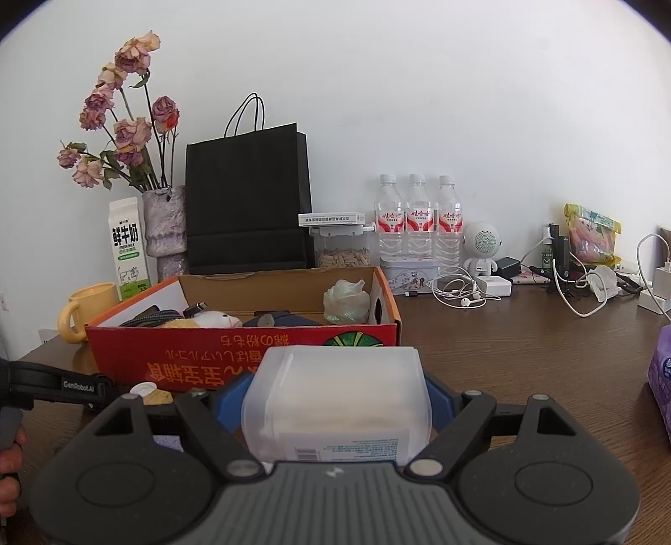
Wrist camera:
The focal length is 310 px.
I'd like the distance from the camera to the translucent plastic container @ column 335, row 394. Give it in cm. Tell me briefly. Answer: 10.9 centimetres from the camera.
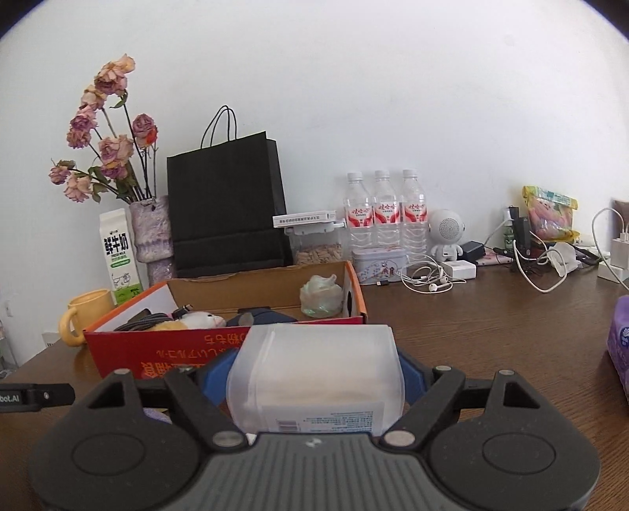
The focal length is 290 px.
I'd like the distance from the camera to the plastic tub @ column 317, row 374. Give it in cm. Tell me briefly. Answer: 10.9 centimetres from the camera.
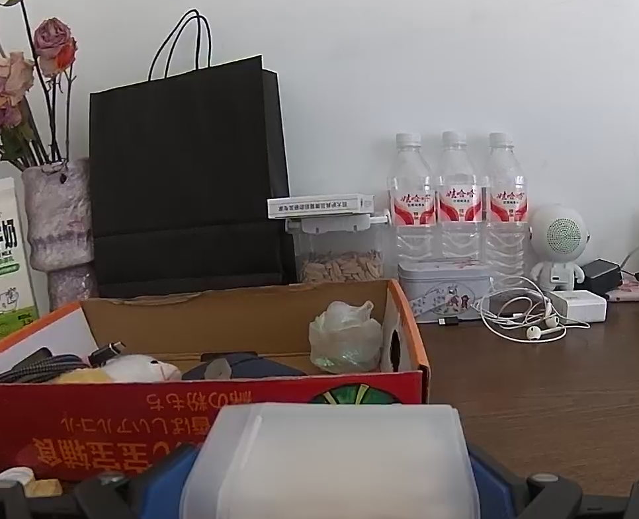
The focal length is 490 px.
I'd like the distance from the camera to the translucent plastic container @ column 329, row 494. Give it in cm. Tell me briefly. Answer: 10.1 centimetres from the camera.
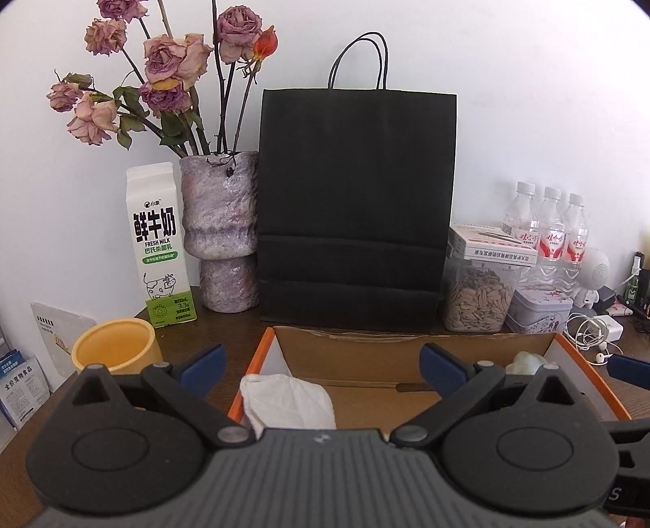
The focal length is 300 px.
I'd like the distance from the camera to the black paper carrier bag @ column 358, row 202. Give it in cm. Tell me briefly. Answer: 37.7 centimetres from the camera.
